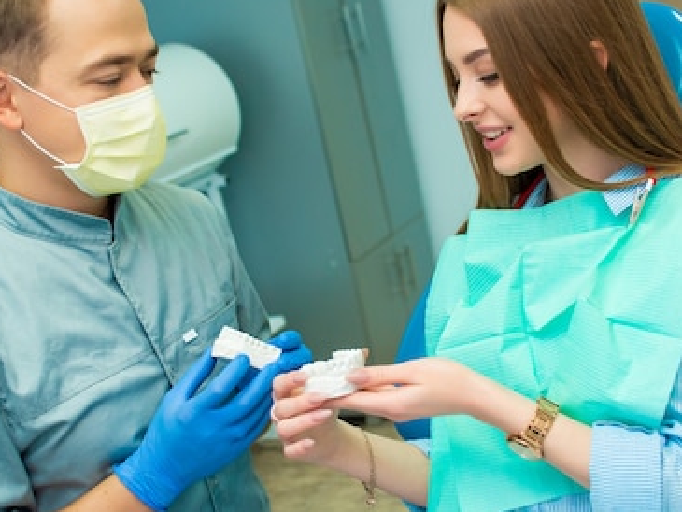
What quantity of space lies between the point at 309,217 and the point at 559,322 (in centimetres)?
254

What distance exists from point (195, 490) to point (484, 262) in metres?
0.44

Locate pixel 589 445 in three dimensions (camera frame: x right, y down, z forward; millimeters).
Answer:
(255, 195, 1234)

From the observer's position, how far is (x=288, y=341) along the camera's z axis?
149cm

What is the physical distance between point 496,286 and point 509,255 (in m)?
0.05

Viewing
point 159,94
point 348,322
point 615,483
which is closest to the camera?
point 615,483

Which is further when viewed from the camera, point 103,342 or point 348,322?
point 348,322

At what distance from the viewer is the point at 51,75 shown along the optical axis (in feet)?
4.67

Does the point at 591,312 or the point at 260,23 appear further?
the point at 260,23

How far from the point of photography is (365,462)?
4.72ft

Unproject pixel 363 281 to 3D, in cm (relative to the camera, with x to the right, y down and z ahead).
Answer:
(7, 8, 389)

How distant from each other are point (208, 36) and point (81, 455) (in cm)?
266

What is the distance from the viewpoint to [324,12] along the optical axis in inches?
153

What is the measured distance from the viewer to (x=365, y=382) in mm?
1271

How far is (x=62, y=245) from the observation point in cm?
143

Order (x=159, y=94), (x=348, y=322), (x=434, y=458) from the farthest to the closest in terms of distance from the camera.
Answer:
(x=348, y=322), (x=159, y=94), (x=434, y=458)

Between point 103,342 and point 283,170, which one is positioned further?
point 283,170

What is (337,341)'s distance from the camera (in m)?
3.92

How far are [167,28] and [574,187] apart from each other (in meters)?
2.69

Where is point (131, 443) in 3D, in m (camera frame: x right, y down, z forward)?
(-0.24, 0.22, 1.40)

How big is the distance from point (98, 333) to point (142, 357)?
62 mm

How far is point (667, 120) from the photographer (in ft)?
4.53

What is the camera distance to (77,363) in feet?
4.50
